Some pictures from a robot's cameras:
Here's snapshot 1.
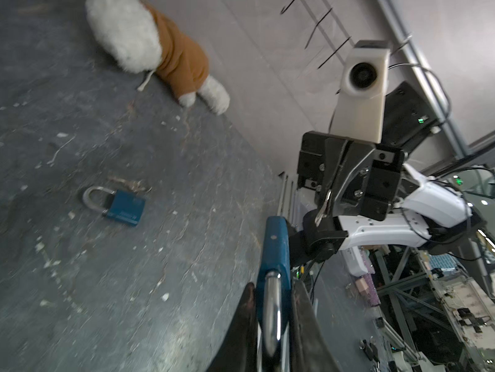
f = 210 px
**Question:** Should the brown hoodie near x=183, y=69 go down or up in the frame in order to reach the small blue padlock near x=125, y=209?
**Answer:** Down.

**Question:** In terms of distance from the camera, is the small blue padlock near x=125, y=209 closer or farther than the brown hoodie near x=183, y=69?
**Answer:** Closer.

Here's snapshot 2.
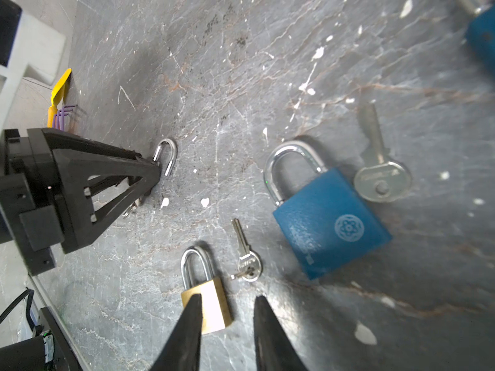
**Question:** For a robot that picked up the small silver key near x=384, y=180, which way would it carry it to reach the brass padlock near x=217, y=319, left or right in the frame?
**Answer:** Left.

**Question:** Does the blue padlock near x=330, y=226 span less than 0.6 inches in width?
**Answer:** Nope.

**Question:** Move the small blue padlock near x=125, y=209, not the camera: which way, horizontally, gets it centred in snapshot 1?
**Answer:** Right.

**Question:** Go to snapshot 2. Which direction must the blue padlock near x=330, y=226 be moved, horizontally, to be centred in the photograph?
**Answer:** Left.

